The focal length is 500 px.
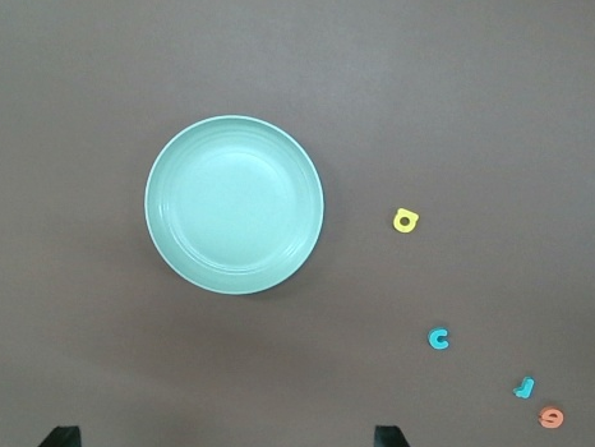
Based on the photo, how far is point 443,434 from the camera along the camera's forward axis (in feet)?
2.01

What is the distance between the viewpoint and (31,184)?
55.8 cm

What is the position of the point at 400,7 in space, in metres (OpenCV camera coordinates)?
(0.107, -0.227, 0.539)

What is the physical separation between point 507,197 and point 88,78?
0.48 metres

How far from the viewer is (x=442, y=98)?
55.4 centimetres

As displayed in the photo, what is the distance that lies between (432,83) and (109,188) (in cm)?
37.8

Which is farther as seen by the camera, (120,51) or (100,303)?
(100,303)

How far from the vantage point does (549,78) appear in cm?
55.2

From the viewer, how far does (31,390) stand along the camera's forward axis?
1.955ft

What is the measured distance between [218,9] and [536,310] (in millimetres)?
494

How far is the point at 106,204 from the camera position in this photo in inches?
22.17

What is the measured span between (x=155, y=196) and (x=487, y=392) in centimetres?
45.9

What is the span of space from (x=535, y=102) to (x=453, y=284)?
0.21 meters

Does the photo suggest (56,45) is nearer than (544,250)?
Yes

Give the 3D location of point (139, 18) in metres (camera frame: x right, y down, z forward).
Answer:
(-0.171, -0.222, 0.535)

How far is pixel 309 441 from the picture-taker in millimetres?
611

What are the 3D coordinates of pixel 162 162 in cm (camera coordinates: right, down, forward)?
(-14.8, -6.6, 53.7)

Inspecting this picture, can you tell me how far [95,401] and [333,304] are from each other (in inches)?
12.87

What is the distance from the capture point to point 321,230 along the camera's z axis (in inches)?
22.56

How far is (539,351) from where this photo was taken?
0.60m

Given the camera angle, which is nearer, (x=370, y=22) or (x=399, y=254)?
(x=370, y=22)
